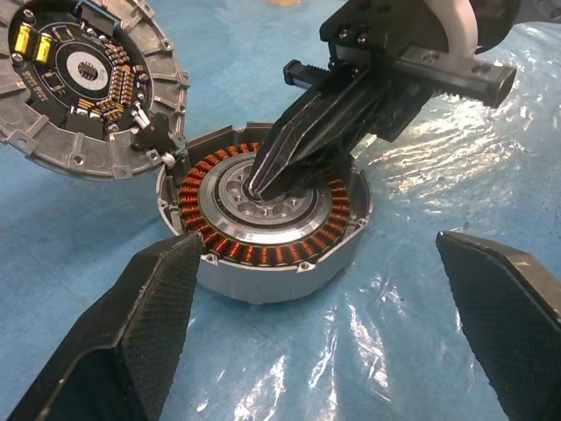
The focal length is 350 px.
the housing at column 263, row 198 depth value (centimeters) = 14.5
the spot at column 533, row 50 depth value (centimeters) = 37.3
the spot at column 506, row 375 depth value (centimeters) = 7.1
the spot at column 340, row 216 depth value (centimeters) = 14.7
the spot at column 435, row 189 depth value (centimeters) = 20.5
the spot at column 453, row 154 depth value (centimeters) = 22.9
